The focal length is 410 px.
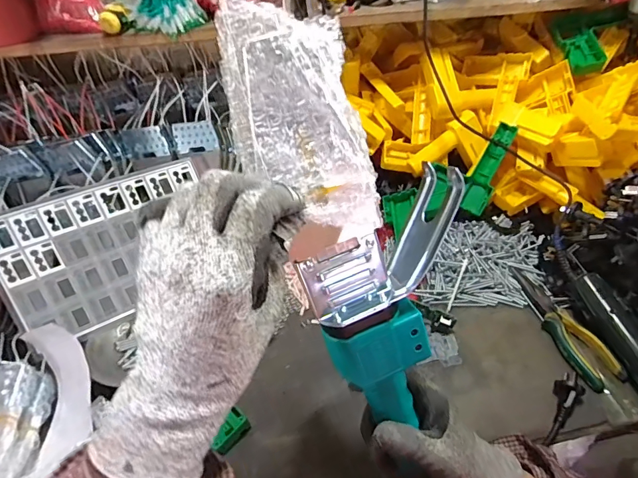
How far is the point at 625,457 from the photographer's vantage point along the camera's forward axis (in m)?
1.003

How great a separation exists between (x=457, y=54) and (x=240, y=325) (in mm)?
722

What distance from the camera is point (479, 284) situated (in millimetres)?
588

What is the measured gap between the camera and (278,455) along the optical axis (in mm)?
461

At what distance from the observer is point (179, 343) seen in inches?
8.36

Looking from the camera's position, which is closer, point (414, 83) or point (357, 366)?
point (357, 366)

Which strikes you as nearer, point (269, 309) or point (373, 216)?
point (269, 309)

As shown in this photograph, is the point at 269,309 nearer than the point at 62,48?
Yes

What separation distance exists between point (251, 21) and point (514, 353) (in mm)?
490

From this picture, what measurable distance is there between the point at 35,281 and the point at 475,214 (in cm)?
60.8

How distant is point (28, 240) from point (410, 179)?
549mm

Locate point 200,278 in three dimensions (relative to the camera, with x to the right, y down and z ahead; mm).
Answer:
(-54, 18, 200)

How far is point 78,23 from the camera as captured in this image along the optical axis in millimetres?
599

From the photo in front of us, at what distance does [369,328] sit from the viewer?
0.918ft

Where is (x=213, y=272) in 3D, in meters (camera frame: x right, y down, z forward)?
(-0.048, 0.016, 0.199)

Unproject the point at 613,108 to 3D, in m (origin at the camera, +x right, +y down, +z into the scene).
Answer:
(0.402, -0.179, 0.515)

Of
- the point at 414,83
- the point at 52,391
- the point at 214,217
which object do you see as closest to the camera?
the point at 214,217

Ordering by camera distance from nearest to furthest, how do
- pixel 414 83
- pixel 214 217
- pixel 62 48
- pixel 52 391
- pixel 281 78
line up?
pixel 214 217
pixel 281 78
pixel 52 391
pixel 62 48
pixel 414 83

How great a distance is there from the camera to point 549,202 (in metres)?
0.639

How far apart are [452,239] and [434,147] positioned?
0.546 ft

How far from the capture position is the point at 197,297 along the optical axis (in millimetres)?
203

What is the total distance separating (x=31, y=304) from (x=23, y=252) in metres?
0.065
